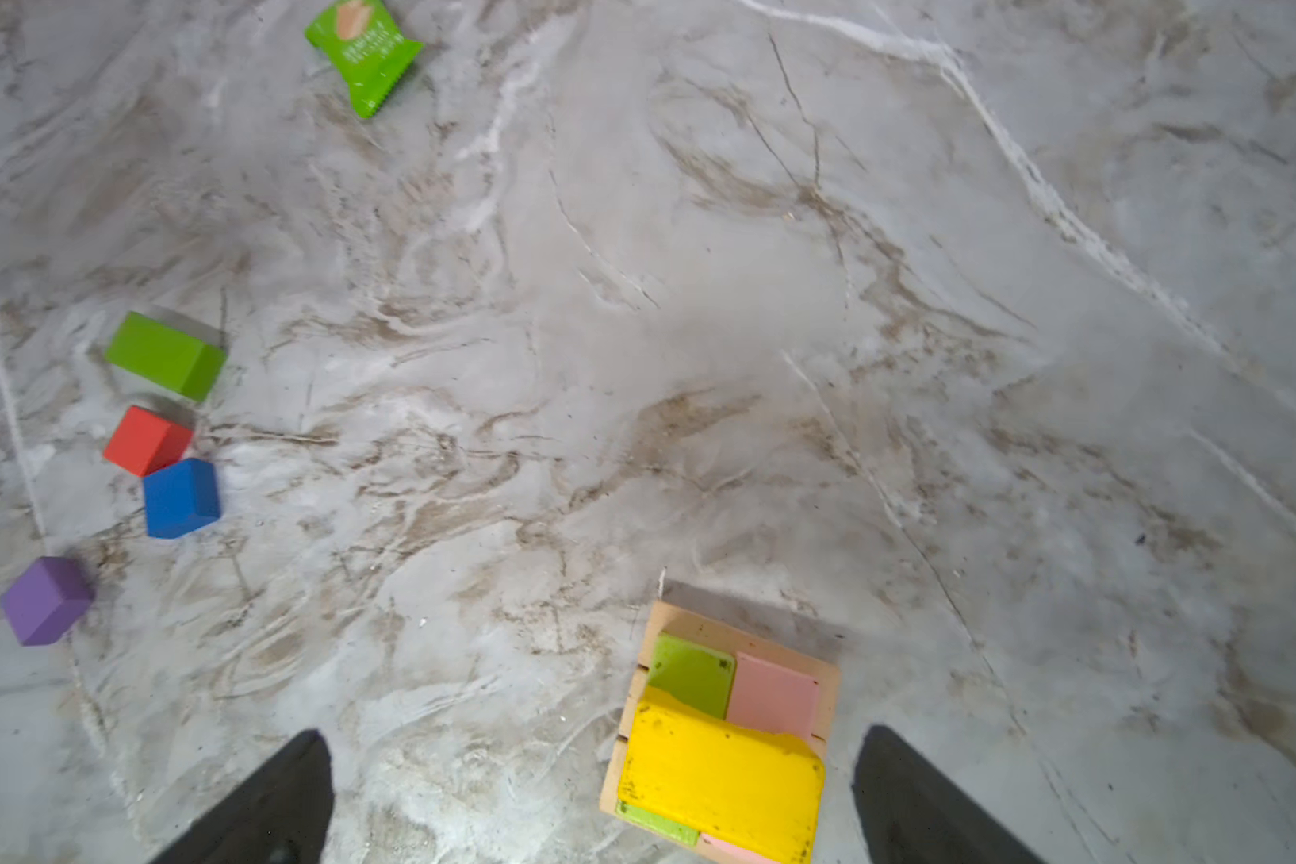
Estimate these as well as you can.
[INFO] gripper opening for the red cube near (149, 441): 3.5 cm
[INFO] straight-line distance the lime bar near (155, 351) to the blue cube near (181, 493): 8.2 cm
